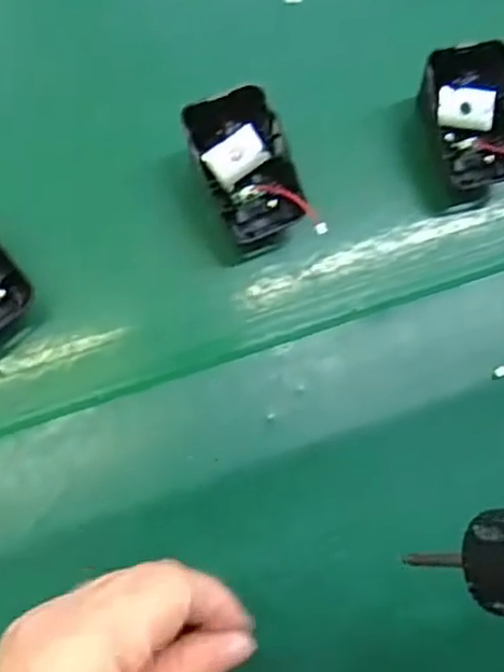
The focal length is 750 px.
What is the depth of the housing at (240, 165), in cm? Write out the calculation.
Endpoints: (217, 96), (273, 247)
Actual size ≈ 7.9 cm
Size in the image = √((273 - 217)² + (247 - 96)²) = 161 px
Depth = focal length · actual size / size in the image = 750 · 7.9 / 161 = 36.8 cm
